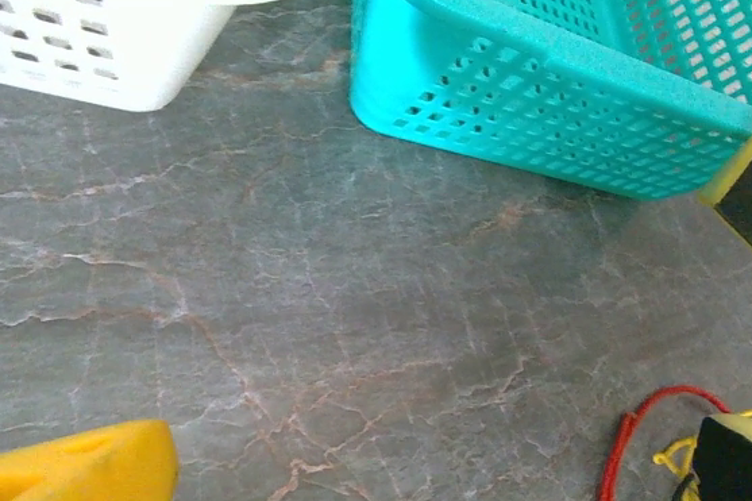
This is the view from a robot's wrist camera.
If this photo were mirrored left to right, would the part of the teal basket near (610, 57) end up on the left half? yes
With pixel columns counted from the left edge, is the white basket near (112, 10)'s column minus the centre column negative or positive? negative
